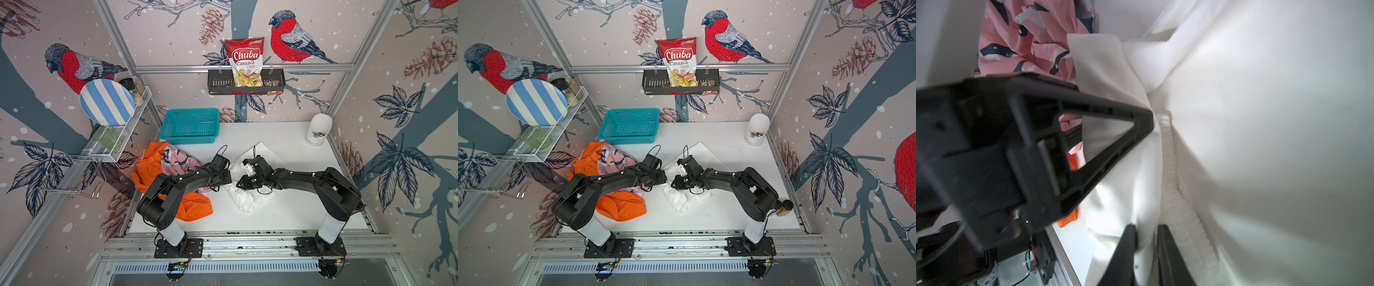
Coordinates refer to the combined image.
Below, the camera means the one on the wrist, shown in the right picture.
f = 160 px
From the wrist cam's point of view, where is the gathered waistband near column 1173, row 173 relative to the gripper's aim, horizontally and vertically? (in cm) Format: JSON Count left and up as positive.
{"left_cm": -2.1, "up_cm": 1.2}
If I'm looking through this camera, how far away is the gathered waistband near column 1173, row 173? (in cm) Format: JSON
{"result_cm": 12.4}
